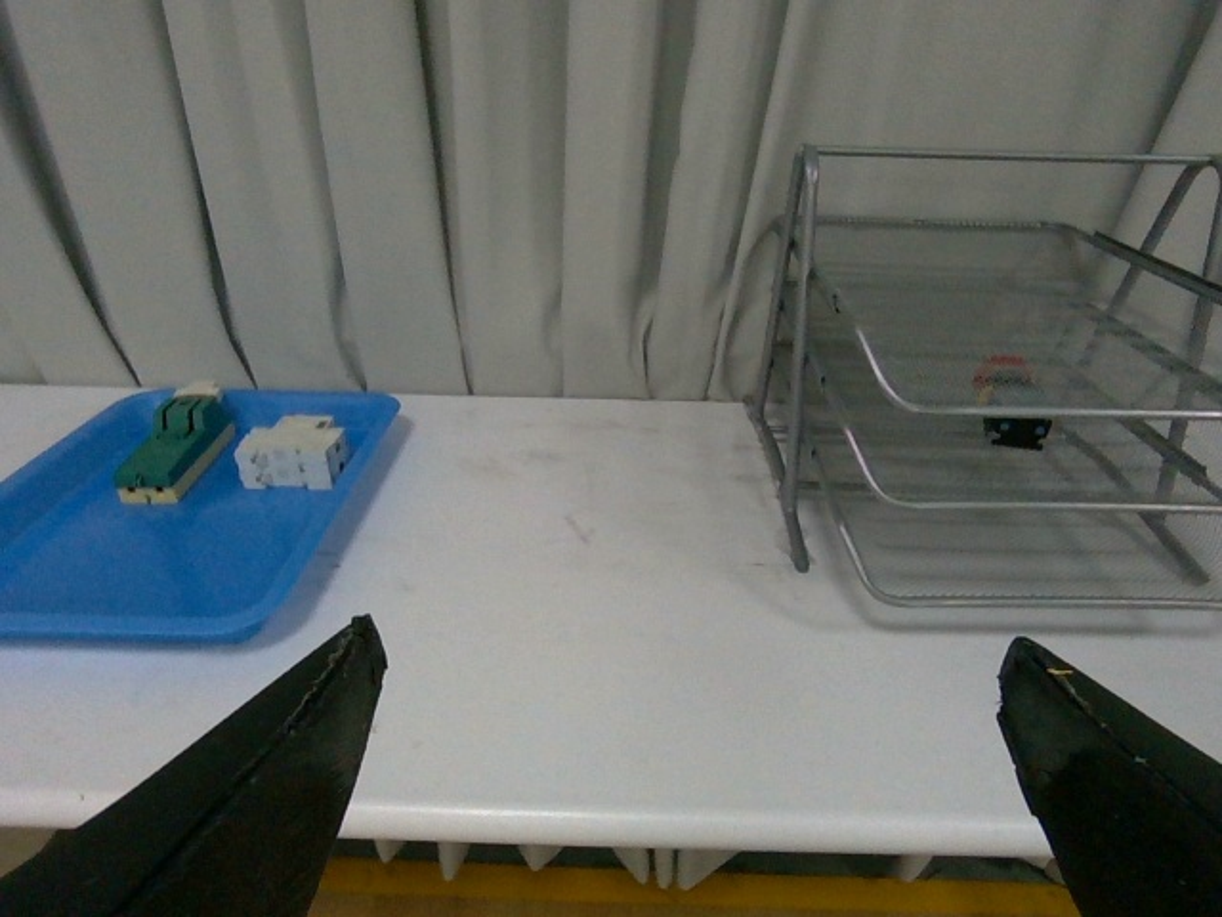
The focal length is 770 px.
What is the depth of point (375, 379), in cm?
74.5
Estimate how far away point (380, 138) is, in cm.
60.8
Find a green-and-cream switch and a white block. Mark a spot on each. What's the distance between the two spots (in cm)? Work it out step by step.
Green-and-cream switch: pixel (174, 442), depth ≈ 61.3 cm
White block: pixel (293, 453), depth ≈ 59.1 cm
Offset across the image ≈ 10.7 cm
Depth offset = 61.3 − 59.1 = 2.2 cm
Straight-line distance = √(offset across the image² + depth offset²) = √(10.7² + 2.2²) = 10.9 cm
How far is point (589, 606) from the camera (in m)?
0.503
